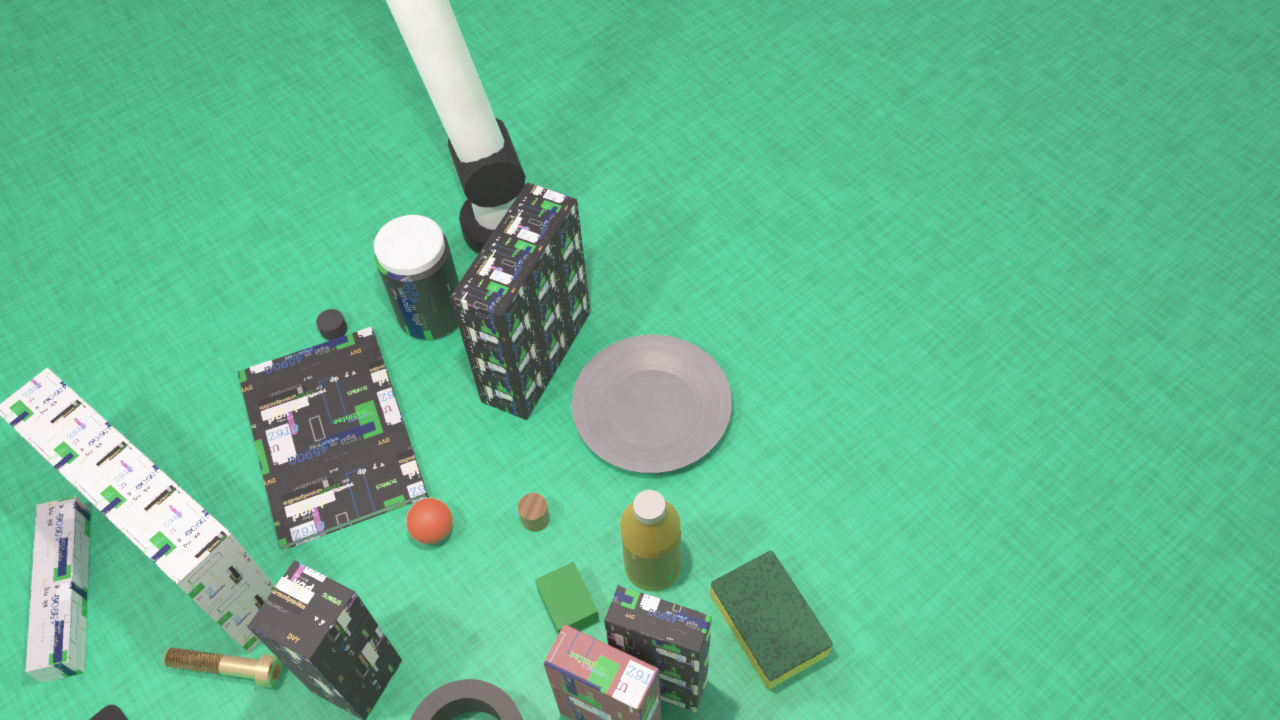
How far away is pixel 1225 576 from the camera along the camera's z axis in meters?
1.145

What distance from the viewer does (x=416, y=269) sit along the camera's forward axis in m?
1.220

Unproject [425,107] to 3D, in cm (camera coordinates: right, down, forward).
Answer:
(-30.1, -35.4, 154.8)

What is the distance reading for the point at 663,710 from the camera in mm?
1088

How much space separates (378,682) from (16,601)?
417mm

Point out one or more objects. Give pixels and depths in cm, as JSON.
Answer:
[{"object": "box", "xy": [327, 639], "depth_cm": 94.4}]

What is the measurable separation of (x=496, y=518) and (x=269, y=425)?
0.953 feet

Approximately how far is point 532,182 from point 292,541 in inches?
22.19

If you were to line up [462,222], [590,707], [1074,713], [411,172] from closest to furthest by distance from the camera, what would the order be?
1. [590,707]
2. [1074,713]
3. [462,222]
4. [411,172]

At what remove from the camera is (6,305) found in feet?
4.536

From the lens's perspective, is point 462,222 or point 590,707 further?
point 462,222

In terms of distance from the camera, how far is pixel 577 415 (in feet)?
4.102

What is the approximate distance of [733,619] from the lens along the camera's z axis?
1.101 meters

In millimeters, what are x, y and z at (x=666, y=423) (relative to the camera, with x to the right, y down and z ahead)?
(30, 72, 1258)

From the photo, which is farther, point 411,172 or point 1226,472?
point 411,172

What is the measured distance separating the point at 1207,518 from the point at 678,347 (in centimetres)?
60.2

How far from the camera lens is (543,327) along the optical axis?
1.213 m

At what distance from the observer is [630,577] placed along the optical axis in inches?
45.28
